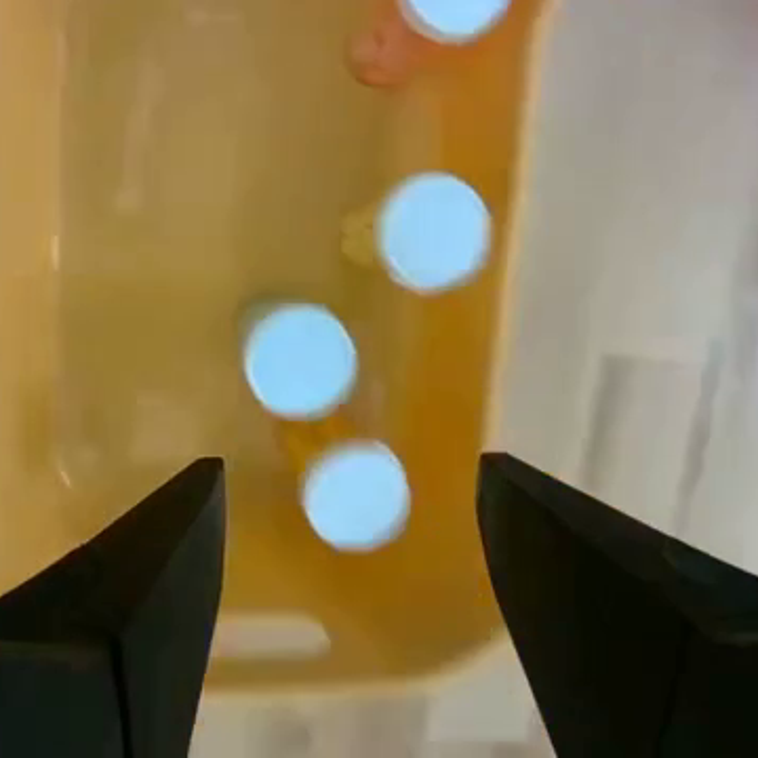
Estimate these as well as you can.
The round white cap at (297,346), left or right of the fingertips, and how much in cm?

It's 1.2 centimeters left.

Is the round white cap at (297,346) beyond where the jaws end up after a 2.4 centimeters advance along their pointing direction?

Yes

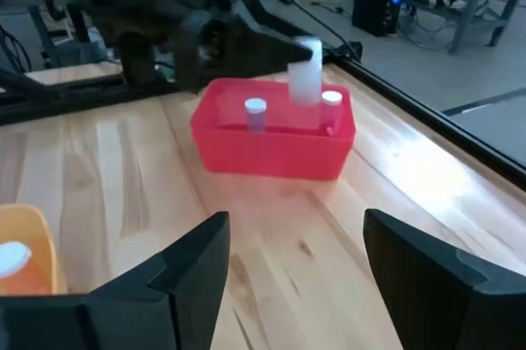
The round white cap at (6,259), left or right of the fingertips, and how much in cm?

It's 20.0 centimeters left.

